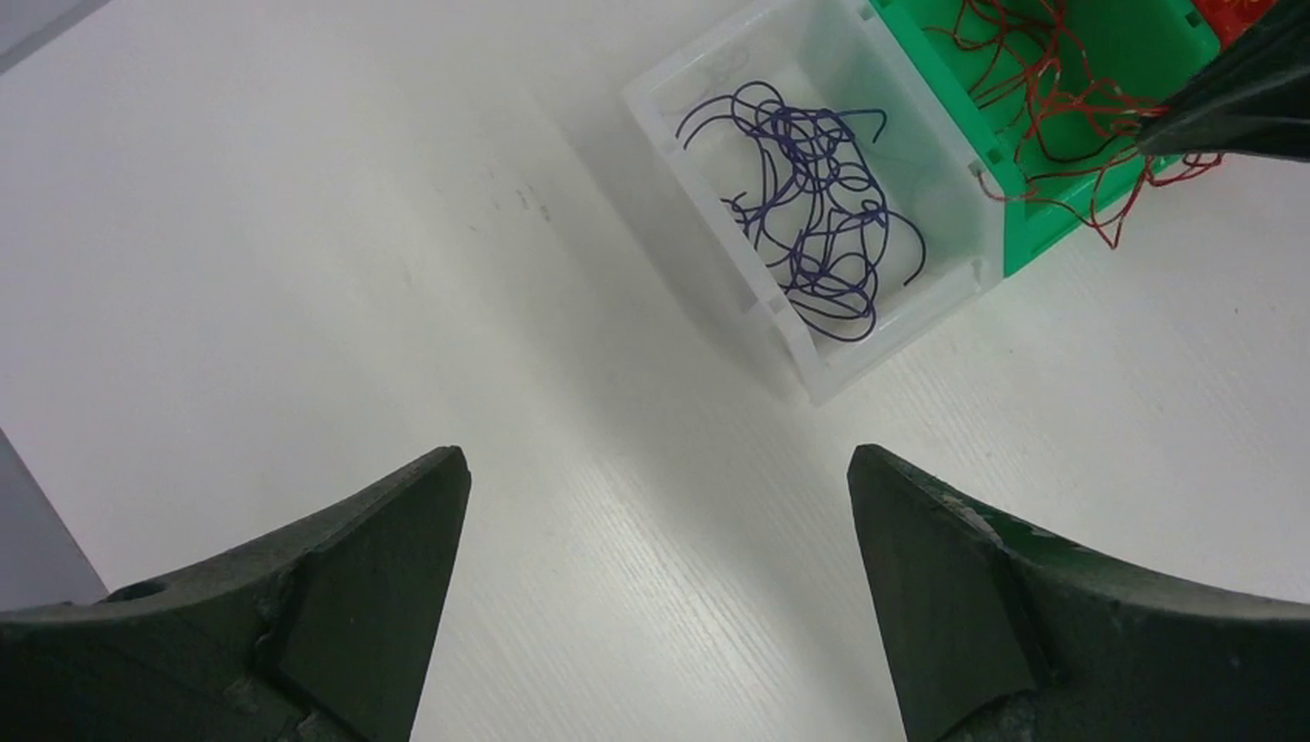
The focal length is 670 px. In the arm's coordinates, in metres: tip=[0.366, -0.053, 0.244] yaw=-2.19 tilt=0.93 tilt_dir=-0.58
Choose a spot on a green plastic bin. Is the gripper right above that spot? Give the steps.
Green plastic bin: at (1148, 37)
Spot straight below the gripper: (683, 426)
Error right in the picture: about 0.229 m
Error up in the picture: about 0.188 m
Picture right, in the arm's axes = (cos(yaw), sin(yaw)) = (cos(-2.19), sin(-2.19)) = (-0.580, -0.814)
Picture up, in the arm's axes = (-sin(yaw), cos(yaw)) = (0.814, -0.580)
Move = error right * picture right + error up * picture up = 0.229 * (-0.580, -0.814) + 0.188 * (0.814, -0.580) = (0.020, -0.295) m
Goal = tip + move = (0.366, -0.053) + (0.020, -0.295) = (0.386, -0.348) m
Length of the move = sqrt(0.020^2 + (-0.295)^2) = 0.296 m
Lined up (within 0.02 m)? 0.296 >= 0.02, so no
